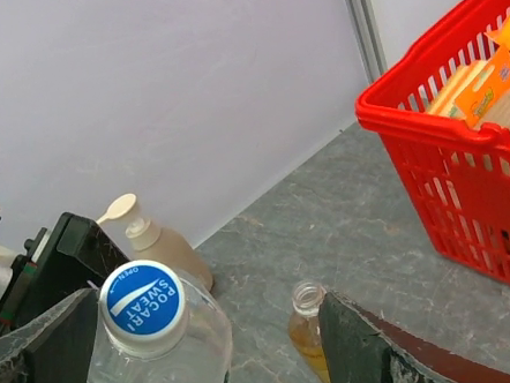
> Would cropping away the right half of the photo leave the bottle near column 160, row 361 in it?
yes
> Moving sideways at a steady speed, the blue cap near column 142, row 294 would exit the picture slowest by heading which way, left or right?
right
> If the photo is trimmed a little at a time from the bottom, which of the bottle near column 160, row 361 or the blue cap near column 142, row 294 gets cut off first?
the bottle
